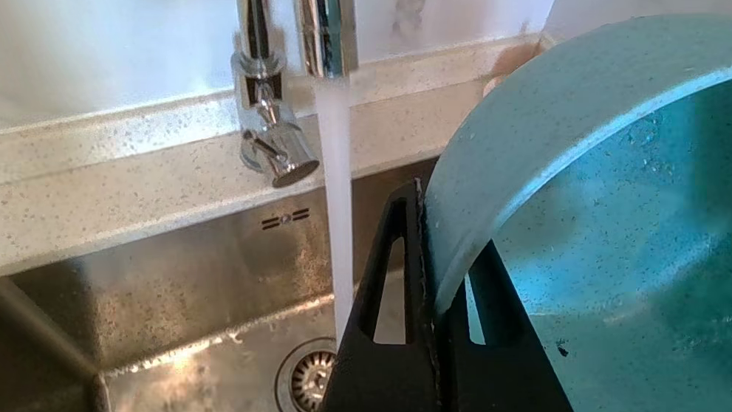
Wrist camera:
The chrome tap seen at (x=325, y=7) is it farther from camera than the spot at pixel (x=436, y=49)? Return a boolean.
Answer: False
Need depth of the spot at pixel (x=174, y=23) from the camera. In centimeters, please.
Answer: 41.8 centimeters
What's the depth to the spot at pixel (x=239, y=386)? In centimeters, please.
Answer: 53.9 centimeters
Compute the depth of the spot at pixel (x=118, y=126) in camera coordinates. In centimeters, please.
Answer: 44.7 centimeters
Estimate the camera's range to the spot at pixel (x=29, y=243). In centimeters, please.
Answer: 39.7 centimeters
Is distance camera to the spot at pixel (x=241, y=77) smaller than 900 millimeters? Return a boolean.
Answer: True
